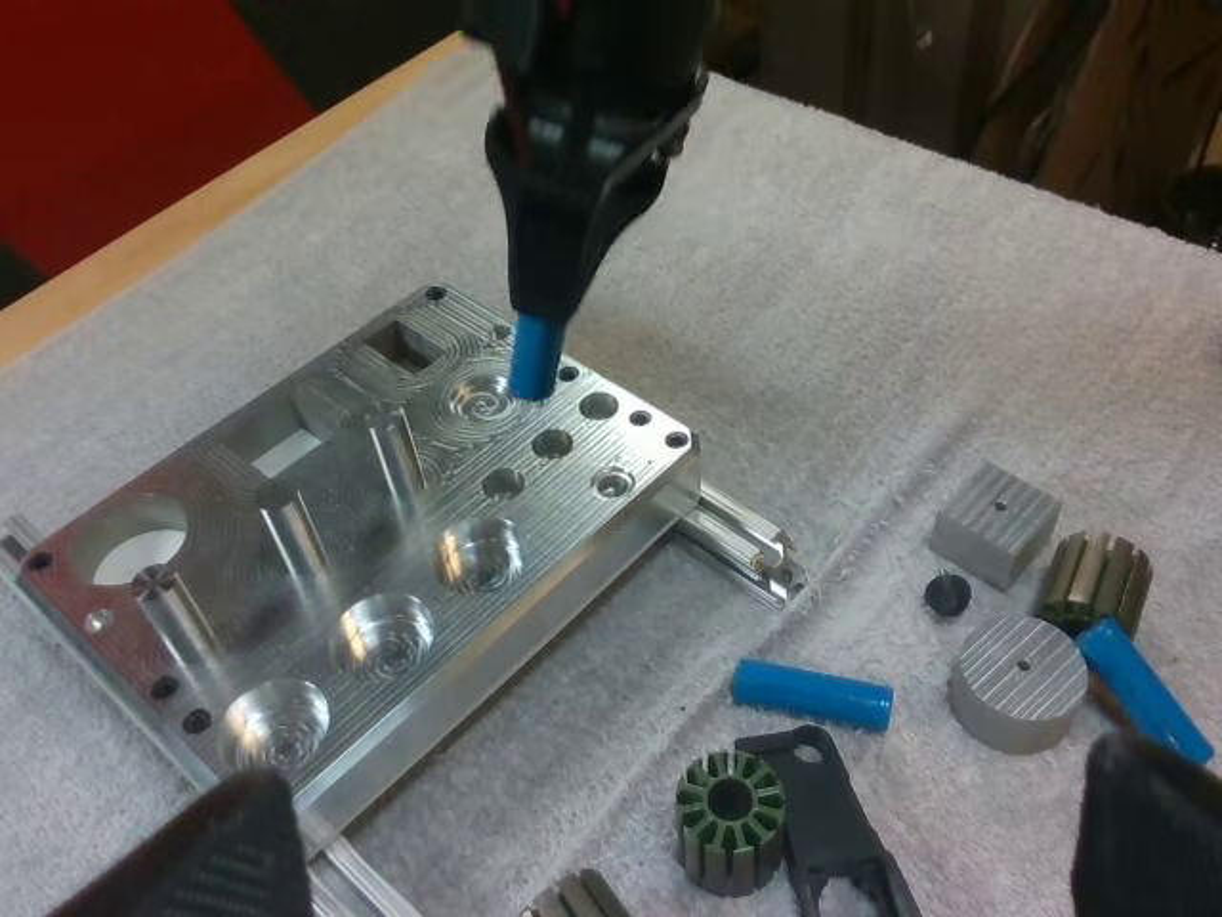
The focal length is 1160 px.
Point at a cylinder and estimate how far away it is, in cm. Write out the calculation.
Position in the image: (821, 696)
Edge pixels: (734, 679), (889, 710)
Apparent size = √((889 − 734)² + (710 − 679)²) = 158 px
Real size ≈ 6.2 cm
Depth = focal length × real size ÷ apparent size = 1160 × 6.2 ÷ 158 = 45.5 cm
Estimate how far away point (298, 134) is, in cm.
78.3
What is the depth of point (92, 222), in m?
1.048
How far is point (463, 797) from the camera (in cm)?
45.8
